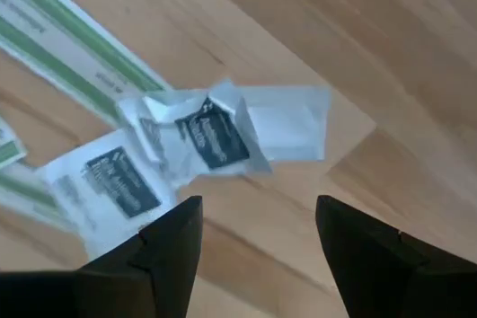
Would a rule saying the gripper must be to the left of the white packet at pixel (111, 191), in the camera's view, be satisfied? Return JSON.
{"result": "no"}
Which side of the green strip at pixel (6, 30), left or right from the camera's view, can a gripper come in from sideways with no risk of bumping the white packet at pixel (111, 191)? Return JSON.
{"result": "left"}
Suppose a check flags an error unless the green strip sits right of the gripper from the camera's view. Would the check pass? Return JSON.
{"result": "no"}
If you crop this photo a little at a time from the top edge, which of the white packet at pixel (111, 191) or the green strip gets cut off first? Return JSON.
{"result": "the green strip"}
